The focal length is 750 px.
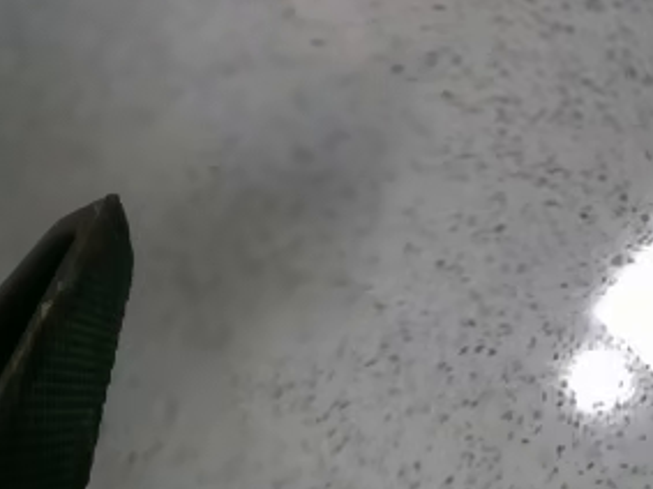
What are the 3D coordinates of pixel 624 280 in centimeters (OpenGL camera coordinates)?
(11.5, -1.4, -28.2)

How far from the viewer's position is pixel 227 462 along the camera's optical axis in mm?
302

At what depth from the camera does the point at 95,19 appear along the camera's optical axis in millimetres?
295

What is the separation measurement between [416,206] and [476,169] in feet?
0.088

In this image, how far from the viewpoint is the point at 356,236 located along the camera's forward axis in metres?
0.291

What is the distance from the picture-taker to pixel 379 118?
0.941ft

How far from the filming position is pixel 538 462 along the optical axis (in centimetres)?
29.0

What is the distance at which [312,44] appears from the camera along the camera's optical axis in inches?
11.32

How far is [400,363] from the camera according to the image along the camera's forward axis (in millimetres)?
293

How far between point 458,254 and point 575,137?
2.49 inches

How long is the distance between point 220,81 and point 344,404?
136 mm

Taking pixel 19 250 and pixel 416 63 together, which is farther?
pixel 19 250

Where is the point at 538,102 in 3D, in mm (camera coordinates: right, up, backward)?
(81, 54, -281)

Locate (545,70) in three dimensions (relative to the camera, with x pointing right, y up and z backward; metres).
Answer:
(0.083, 0.066, -0.279)

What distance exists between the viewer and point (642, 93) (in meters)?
0.277

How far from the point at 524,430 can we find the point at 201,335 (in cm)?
13.3

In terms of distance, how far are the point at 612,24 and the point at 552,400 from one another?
0.146m

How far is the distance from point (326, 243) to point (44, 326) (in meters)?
0.205

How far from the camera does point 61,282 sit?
96mm

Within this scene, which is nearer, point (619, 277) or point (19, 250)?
point (619, 277)
